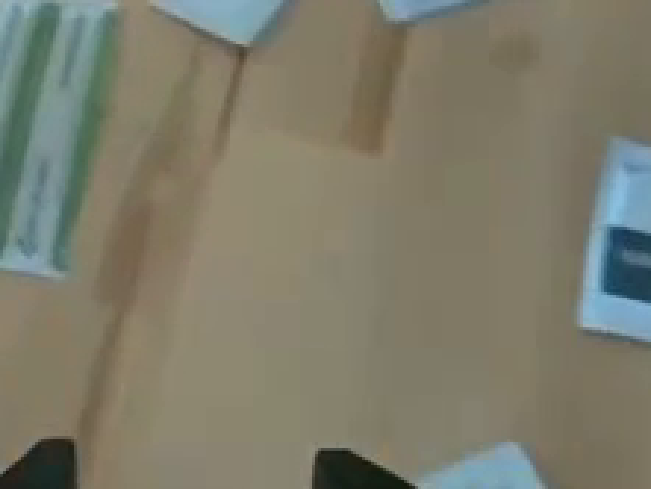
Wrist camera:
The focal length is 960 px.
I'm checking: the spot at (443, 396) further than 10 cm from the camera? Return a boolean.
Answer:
true
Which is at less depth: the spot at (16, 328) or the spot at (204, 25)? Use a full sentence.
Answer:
Comparing how far the spot at (16, 328) and the spot at (204, 25) are from the camera, the nearer is the spot at (16, 328).
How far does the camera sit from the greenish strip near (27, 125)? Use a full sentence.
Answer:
The range from the camera to the greenish strip near (27, 125) is 26.5 cm.
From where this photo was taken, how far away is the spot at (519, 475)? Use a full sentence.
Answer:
By my estimate, the spot at (519, 475) is 24.8 cm from the camera.
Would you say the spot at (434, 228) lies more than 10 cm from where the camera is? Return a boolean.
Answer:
true
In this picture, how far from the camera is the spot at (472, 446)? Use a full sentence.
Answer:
Seen from the camera, the spot at (472, 446) lies at a depth of 25.1 cm.
